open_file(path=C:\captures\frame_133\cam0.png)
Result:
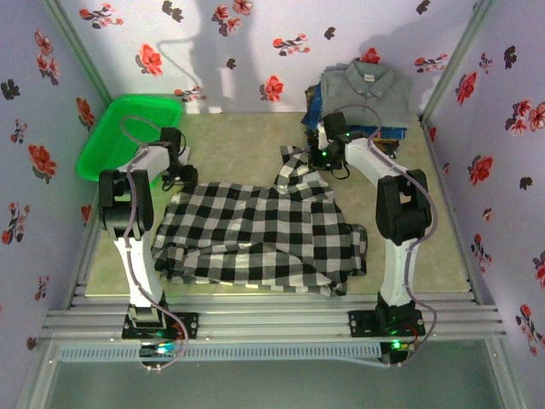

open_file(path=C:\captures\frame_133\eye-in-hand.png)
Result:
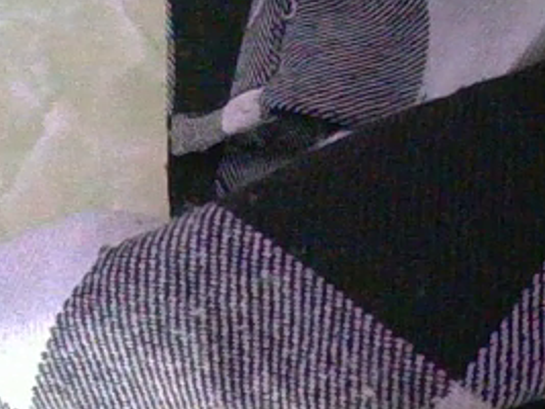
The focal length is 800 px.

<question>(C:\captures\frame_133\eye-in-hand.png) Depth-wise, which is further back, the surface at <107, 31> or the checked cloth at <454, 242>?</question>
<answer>surface at <107, 31></answer>
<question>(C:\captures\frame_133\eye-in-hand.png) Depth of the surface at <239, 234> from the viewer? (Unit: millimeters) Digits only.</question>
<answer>82</answer>
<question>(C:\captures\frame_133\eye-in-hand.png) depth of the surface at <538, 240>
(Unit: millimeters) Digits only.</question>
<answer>75</answer>
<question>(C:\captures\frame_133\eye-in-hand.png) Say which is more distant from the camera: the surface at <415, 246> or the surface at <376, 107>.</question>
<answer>surface at <376, 107></answer>
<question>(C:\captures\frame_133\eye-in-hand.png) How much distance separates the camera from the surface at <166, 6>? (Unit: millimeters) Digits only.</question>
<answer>191</answer>
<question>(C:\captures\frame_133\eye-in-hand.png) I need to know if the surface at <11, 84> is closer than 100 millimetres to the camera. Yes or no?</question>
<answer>No</answer>
